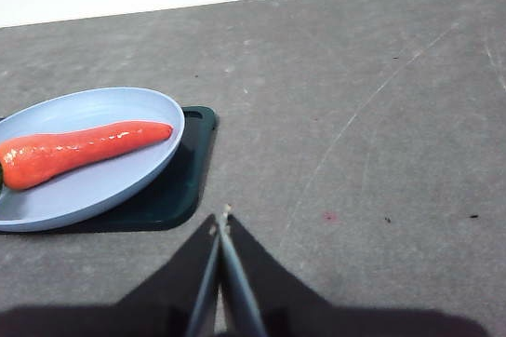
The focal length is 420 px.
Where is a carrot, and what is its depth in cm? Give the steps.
Position in the image: (33, 158)
Endpoints: (2, 169), (146, 121)
Span in the image = √((146 - 2)² + (169 - 121)²) = 152 px
Actual span ≈ 11.7 cm
Distance = focal length × actual span / span in the image = 420 × 11.7 / 152 = 32.3 cm
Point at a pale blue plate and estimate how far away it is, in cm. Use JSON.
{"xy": [87, 191], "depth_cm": 33.2}
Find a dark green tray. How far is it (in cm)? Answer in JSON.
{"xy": [166, 203], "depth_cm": 31.3}
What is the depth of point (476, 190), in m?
0.29
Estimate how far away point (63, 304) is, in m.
0.26
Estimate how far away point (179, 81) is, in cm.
49.7
